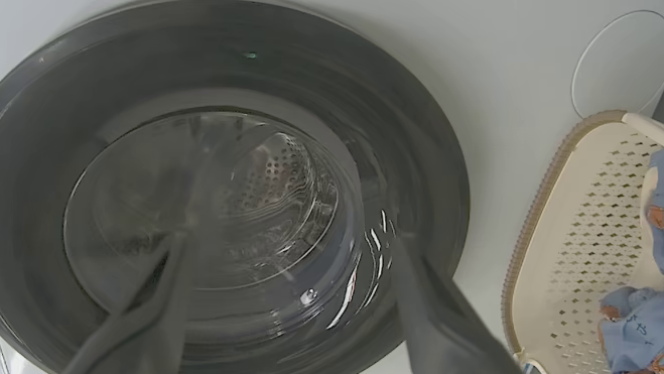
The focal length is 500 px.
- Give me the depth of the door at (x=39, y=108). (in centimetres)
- about 35.6 centimetres
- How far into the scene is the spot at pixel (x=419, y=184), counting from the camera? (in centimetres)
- about 47.3 centimetres
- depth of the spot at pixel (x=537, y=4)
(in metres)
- about 0.463 metres
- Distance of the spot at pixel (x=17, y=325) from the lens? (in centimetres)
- about 45.4 centimetres
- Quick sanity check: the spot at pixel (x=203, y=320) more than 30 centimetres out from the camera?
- yep
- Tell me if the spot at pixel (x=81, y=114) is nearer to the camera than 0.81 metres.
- yep
